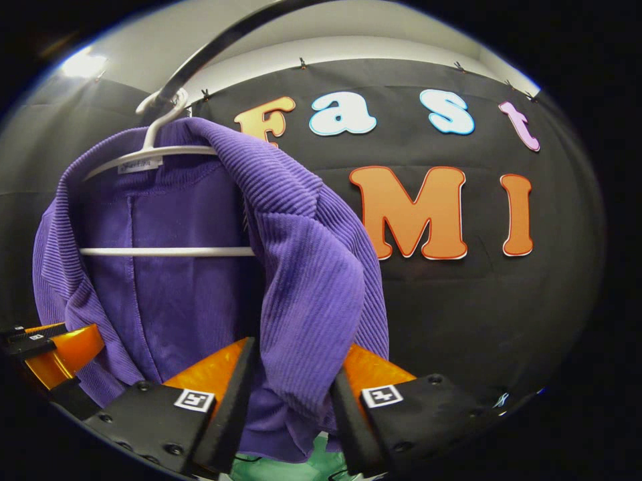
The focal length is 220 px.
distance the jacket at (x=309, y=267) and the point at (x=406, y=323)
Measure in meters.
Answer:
About 0.665 meters
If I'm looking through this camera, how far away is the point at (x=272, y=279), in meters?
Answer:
About 0.132 meters
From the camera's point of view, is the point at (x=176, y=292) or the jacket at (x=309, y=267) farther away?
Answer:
The point at (x=176, y=292)
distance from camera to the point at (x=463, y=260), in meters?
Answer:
About 0.571 meters
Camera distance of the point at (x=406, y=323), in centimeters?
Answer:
About 63.6 centimeters
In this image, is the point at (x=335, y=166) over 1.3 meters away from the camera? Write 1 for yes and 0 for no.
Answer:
0
